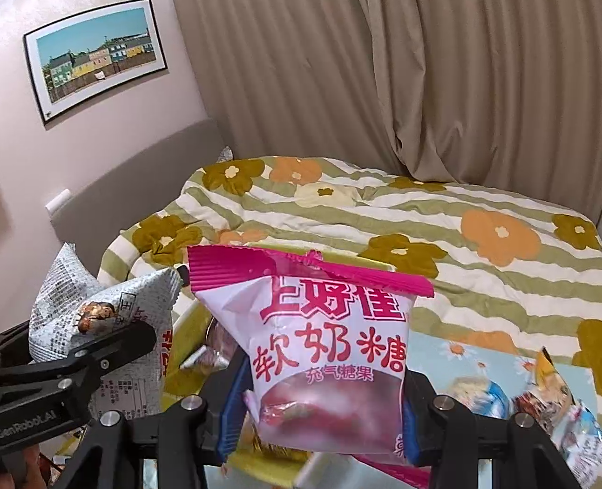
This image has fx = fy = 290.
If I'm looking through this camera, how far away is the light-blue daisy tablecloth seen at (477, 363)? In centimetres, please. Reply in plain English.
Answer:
The light-blue daisy tablecloth seen at (477, 363) sits about 35.4 cm away.
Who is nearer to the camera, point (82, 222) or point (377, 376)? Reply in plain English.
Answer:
Pretty sure it's point (377, 376).
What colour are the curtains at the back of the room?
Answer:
The curtains are a brownish beige.
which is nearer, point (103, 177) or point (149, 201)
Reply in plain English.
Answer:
Point (103, 177) is the nearer one.
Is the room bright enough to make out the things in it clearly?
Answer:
Yes, the room is lit well enough to see things clearly.
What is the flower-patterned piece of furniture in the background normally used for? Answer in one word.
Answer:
Sleeping
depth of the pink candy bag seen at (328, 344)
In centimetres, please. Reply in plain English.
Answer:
That's 8.1 cm.
